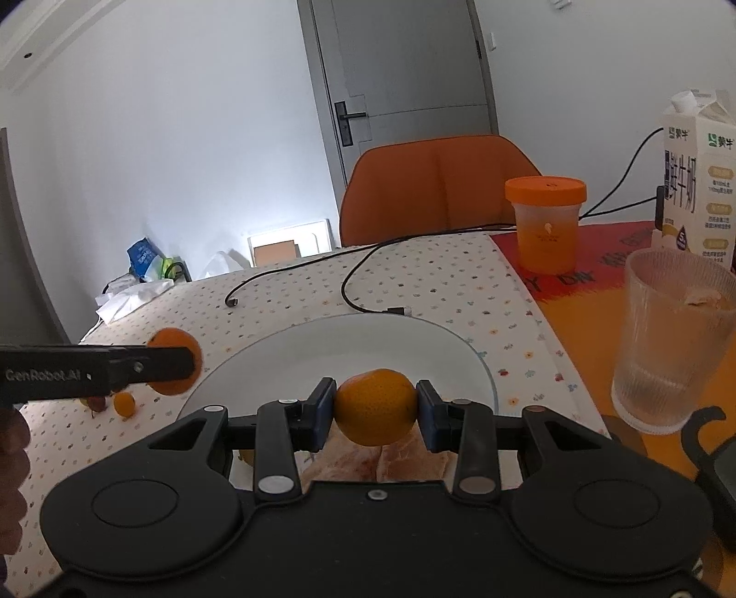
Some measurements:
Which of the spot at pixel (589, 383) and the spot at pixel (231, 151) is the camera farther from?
spot at pixel (231, 151)
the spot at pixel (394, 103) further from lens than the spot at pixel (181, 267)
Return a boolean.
false
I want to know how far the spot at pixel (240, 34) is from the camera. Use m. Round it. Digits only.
1.3
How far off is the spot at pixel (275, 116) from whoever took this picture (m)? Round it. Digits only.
1.5
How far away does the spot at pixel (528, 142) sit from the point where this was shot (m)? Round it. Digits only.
1.2
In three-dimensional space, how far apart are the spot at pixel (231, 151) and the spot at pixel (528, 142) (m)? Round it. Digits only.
1.5
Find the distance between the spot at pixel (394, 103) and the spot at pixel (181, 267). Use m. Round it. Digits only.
1.5
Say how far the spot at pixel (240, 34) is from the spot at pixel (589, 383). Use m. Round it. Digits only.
2.0
